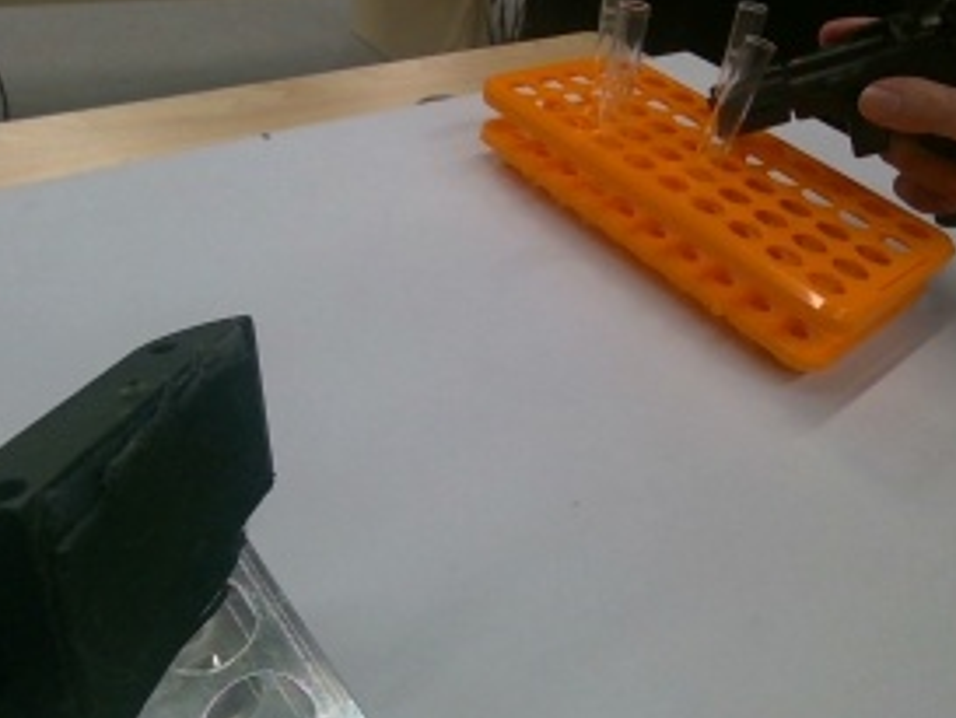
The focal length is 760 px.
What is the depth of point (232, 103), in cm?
48.6
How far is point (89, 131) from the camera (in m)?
0.427
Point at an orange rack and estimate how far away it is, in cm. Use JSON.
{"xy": [800, 257], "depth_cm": 34.1}
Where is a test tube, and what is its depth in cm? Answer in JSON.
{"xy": [737, 89], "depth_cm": 36.7}
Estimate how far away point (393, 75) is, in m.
0.565
